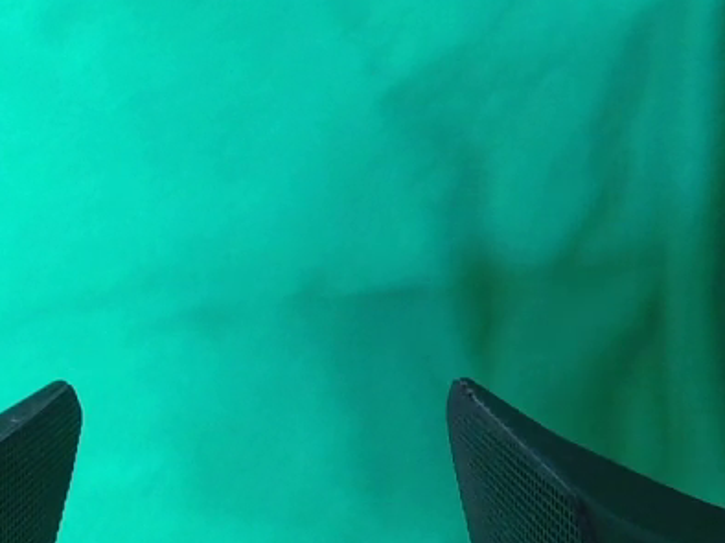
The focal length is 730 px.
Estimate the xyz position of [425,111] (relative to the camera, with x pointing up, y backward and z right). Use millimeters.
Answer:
(37, -170, 14)

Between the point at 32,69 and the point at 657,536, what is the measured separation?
8.57 inches

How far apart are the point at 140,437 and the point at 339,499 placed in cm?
7.0

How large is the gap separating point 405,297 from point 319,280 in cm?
2.4

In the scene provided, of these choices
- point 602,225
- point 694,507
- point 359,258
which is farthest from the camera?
point 359,258

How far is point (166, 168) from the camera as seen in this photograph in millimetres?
203

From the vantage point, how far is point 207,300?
20.3 centimetres

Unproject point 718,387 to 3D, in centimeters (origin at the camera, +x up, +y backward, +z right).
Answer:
(-2.4, -15.3, 7.2)

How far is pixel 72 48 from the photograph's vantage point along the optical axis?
212 millimetres

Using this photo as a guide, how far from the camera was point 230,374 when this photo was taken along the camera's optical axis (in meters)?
0.203

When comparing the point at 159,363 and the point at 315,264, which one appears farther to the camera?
the point at 159,363

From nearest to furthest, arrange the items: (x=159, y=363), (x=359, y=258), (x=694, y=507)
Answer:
(x=694, y=507) → (x=359, y=258) → (x=159, y=363)

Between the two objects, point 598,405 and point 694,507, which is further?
point 598,405

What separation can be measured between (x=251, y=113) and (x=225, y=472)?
0.338 ft

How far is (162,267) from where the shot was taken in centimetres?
20.8

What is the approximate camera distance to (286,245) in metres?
0.190

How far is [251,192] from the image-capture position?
192 millimetres

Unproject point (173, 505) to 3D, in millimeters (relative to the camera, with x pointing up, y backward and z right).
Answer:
(-73, -219, -59)

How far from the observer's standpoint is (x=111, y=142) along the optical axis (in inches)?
8.28

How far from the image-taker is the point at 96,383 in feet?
0.741

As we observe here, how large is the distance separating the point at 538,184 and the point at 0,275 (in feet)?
0.594

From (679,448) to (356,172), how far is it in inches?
3.72

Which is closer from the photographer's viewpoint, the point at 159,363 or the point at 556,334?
the point at 556,334
